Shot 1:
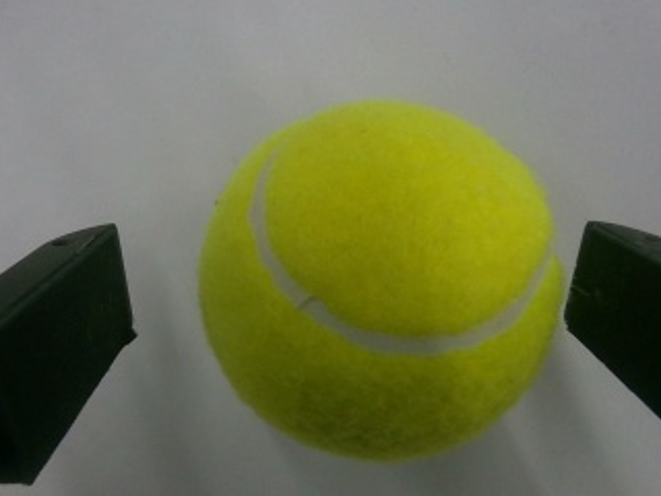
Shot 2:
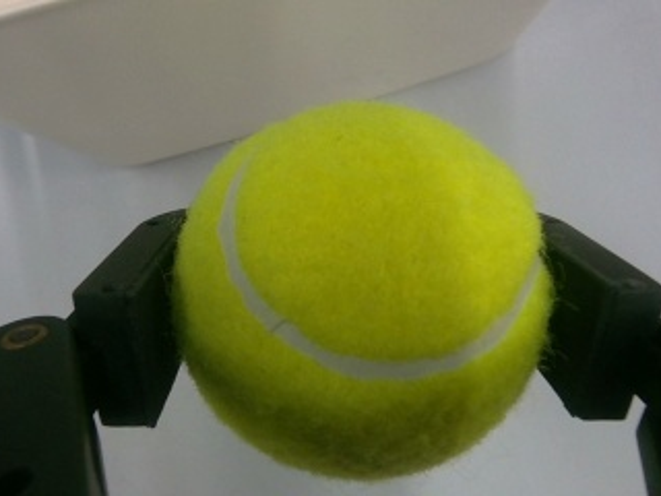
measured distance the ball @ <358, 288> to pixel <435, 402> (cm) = 2.0
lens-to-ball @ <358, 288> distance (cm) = 6.8
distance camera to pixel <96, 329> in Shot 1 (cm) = 7.6
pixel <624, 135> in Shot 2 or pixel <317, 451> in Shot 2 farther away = pixel <624, 135> in Shot 2
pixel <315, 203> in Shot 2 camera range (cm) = 7.3
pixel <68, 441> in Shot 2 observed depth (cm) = 5.0
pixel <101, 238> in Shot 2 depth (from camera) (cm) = 24.5
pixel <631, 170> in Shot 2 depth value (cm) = 24.0
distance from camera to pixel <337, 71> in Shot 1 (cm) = 12.7
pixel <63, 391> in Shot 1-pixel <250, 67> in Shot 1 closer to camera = pixel <63, 391> in Shot 1
